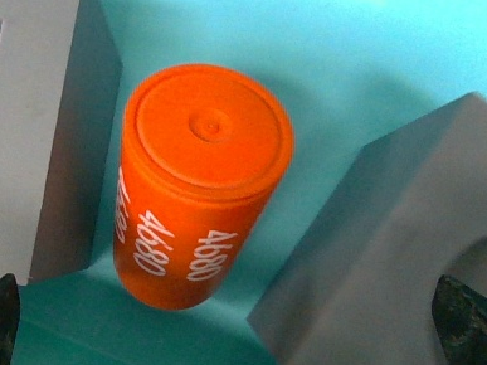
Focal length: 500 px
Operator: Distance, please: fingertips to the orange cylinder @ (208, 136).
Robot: The fingertips are 3.3 cm from the orange cylinder.
